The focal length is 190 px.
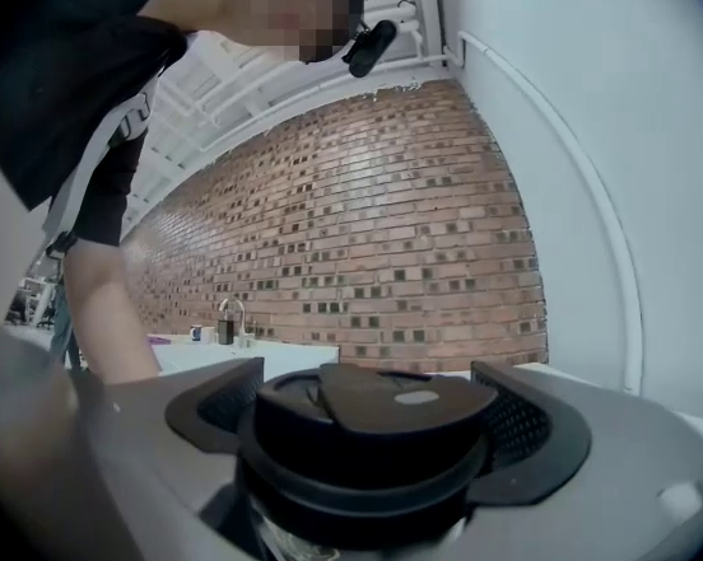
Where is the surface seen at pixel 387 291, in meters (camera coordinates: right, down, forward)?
(0.145, 0.047, 0.762)

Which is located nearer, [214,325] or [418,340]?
[418,340]

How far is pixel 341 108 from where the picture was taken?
1060mm

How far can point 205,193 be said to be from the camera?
4.745 feet

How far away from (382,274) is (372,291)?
8.4 centimetres

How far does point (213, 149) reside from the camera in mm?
1495

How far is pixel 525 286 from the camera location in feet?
1.888

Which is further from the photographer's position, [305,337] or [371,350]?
[305,337]

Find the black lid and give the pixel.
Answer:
(369, 394)

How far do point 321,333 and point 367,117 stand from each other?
127.5 centimetres

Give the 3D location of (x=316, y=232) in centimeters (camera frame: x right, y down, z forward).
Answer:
(-17.4, -23.8, 92.7)

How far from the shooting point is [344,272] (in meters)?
0.841

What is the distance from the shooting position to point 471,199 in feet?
2.278

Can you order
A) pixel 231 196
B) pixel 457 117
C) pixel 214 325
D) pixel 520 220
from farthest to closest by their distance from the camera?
1. pixel 231 196
2. pixel 214 325
3. pixel 457 117
4. pixel 520 220

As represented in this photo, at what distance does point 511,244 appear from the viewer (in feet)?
2.014

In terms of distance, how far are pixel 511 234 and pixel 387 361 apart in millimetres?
713

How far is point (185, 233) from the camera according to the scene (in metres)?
1.457

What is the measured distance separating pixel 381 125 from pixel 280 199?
742mm
